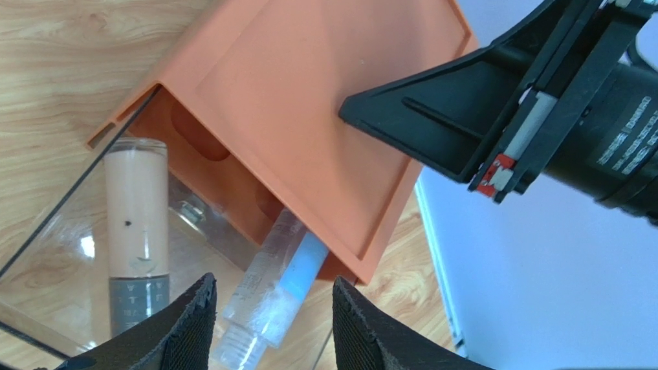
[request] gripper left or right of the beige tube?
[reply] right
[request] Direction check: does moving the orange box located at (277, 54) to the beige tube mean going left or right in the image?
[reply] left
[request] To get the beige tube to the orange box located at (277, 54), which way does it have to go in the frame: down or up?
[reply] up
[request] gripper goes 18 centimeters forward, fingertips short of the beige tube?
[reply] no
